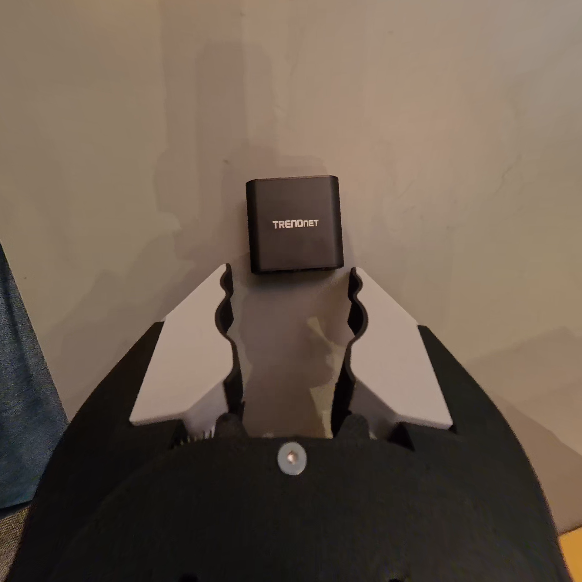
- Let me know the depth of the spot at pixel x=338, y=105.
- 155 mm
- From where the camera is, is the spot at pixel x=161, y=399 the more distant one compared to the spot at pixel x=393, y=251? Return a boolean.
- false
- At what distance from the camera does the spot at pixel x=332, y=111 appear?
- 155 mm
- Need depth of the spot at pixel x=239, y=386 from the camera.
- 76 mm
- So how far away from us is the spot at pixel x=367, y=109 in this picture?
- 156 mm
